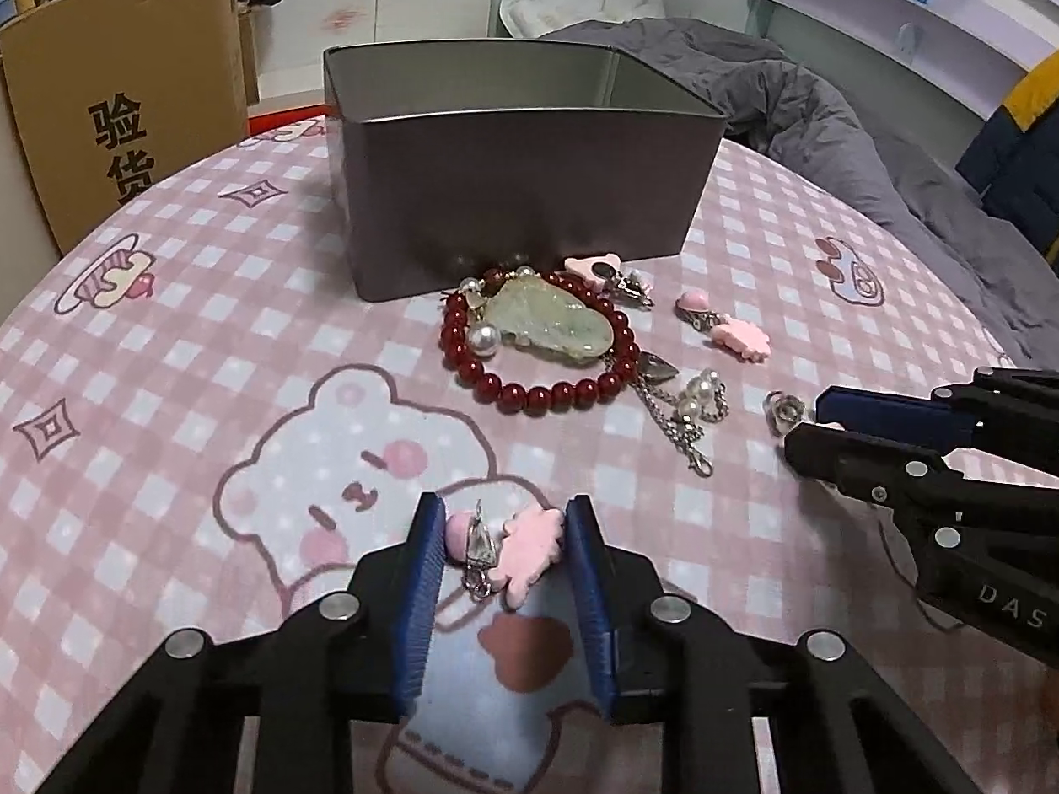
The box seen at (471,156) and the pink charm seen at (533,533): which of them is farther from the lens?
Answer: The box is the more distant one.
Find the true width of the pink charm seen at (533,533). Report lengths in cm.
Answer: Around 1.3 centimeters, I'd say.
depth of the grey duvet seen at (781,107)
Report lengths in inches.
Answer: The depth is 36.3 inches.
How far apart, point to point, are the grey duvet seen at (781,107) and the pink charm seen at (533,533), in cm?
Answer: About 118.9 centimeters apart.
